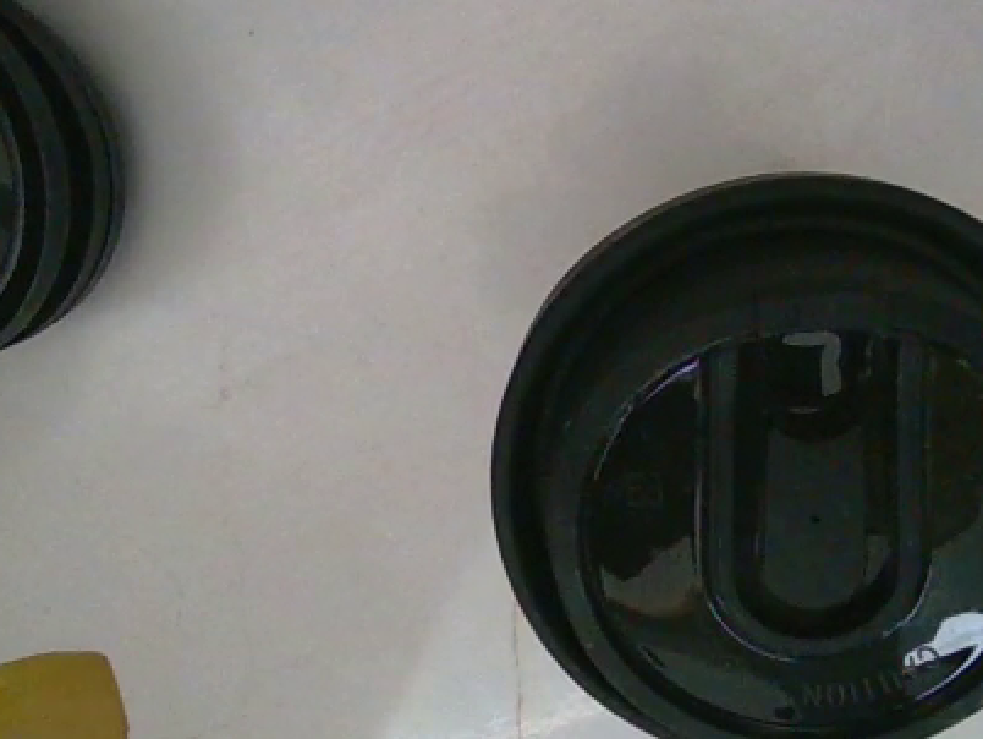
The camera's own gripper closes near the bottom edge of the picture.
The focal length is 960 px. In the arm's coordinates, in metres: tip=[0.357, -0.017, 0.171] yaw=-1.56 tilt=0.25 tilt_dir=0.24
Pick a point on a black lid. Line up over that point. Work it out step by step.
Black lid: at (803, 466)
Going straight down, the gripper lands at: (612, 554)
Offset right in the picture ≈ 0.024 m
Offset up in the picture ≈ 0.014 m
Picture right, in the arm's axes = (cos(yaw), sin(yaw)) = (cos(-1.56), sin(-1.56)) = (0.011, -1.000)
Picture up, in the arm's axes = (-sin(yaw), cos(yaw)) = (1.000, 0.011)
Move = offset right * picture right + offset up * picture up = 0.024 * (0.011, -1.000) + 0.014 * (1.000, 0.011) = (0.014, -0.024) m
Goal = tip + move = (0.357, -0.017) + (0.014, -0.024) = (0.371, -0.041) m
Distance to move = sqrt(0.014^2 + (-0.024)^2) = 0.028 m
Lined up before moving (within 0.02 m)? 0.028 >= 0.02, so no
